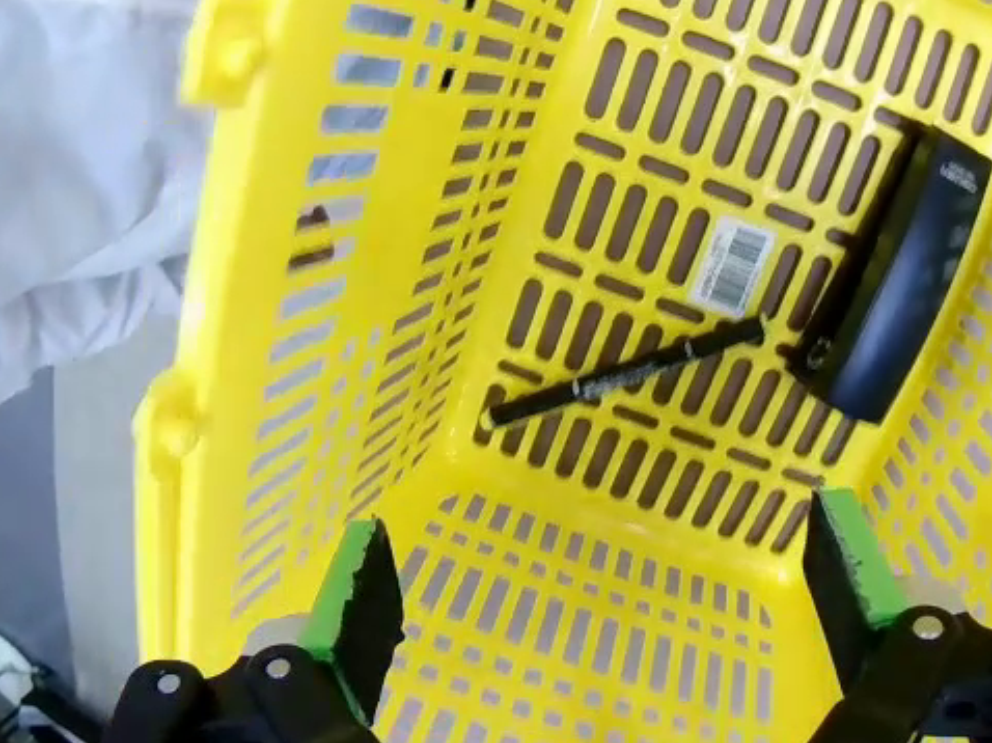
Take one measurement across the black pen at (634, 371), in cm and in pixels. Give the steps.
Real size ≈ 12.8 cm
Endpoints: (490, 422), (764, 326)
Size in the image = √((764 - 490)² + (422 - 326)²) = 290 px
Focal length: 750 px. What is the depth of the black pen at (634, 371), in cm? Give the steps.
Depth = focal length · real size / size in the image = 750 · 12.8 / 290 = 33.1 cm
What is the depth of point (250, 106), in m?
0.14
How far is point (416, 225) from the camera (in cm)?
22.6
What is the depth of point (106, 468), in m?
1.60
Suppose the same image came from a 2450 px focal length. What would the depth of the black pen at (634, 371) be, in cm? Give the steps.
Depth = focal length · real size / size in the image = 2450 · 12.8 / 290 = 108.1 cm
